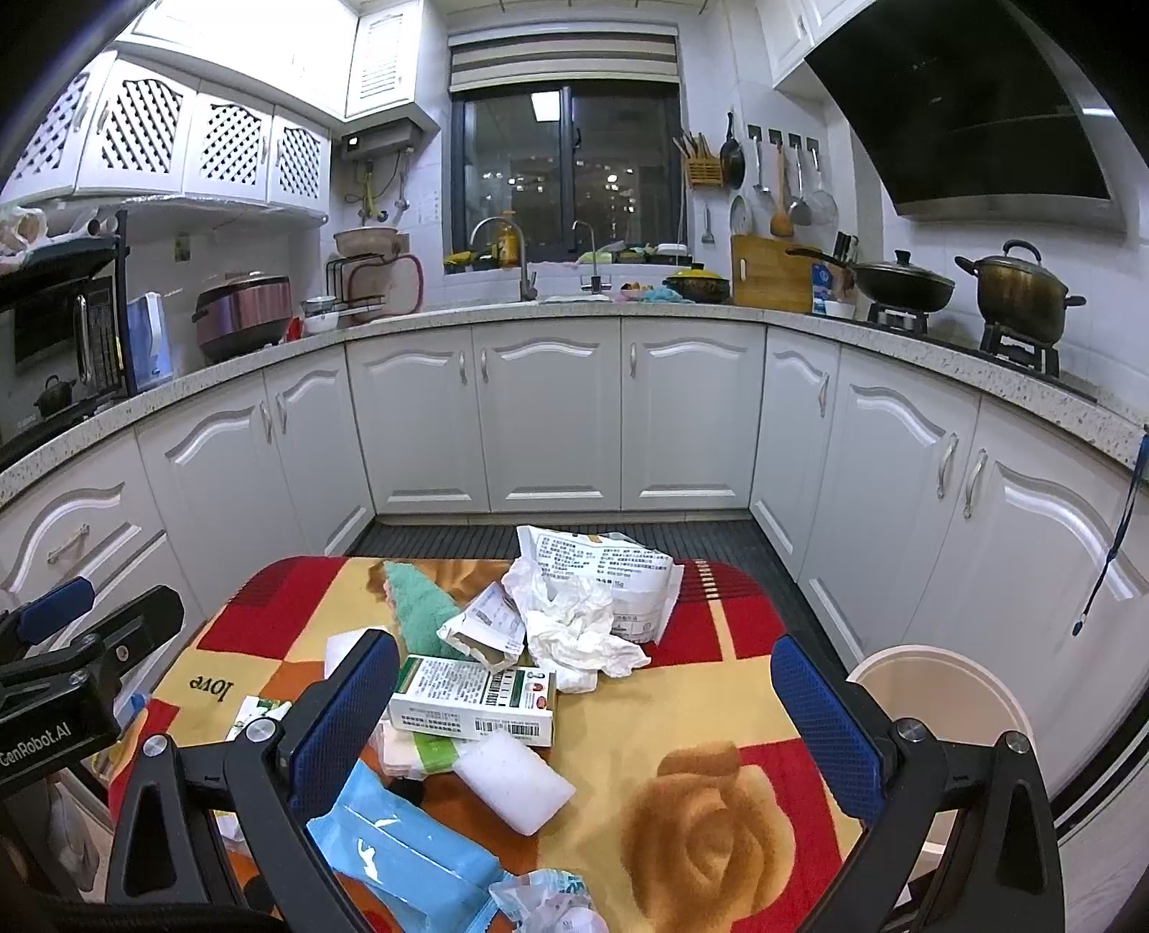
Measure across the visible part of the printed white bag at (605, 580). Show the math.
Physical span ≈ 13.0 cm
Opposite edges: (521, 547), (671, 607)
Span in the image = √((671 - 521)² + (607 - 547)²) = 162 px
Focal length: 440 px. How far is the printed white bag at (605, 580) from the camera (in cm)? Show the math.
Depth = focal length · physical span / span in the image = 440 · 13.0 / 162 = 35.3 cm
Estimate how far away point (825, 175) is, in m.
1.160
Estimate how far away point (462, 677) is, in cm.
26.5
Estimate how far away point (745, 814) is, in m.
0.205
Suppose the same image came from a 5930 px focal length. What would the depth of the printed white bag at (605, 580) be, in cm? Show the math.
Depth = focal length · physical span / span in the image = 5930 · 13.0 / 162 = 475.9 cm
